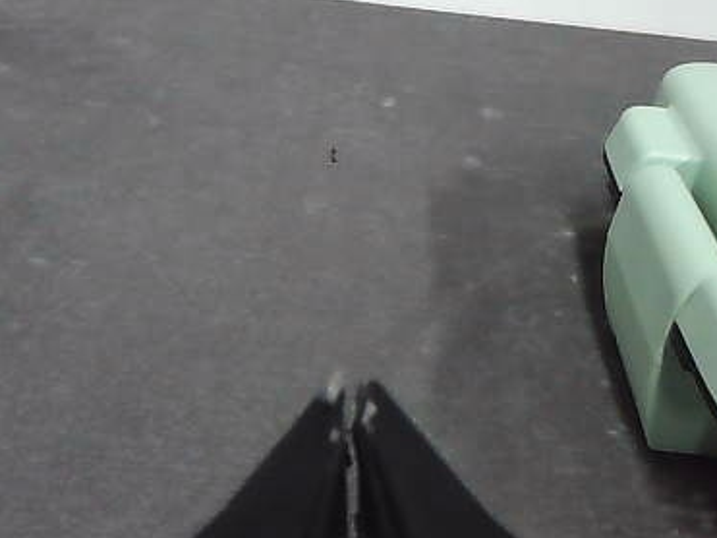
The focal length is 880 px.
> What depth does the camera see point (712, 173) at in mm? Roughly is fine. Leave out the unit.
311
> Could you estimate how much farther point (573, 281) is from the camera than point (118, 349) in mm? Roughly is fine. Leave out the unit.
67
> what depth is point (285, 310) at
[mm] Roughly is fine. Leave out the unit.
351
> depth from camera for point (613, 275)
[mm] Roughly is fine. Leave out the unit.
348
> Depth estimate for point (221, 175), please. [mm] Roughly is fine. Leave out the unit.
437
> Between point (559, 500) and point (712, 173), what's the distance in mm? Roughly is fine. Leave out the unit.
126
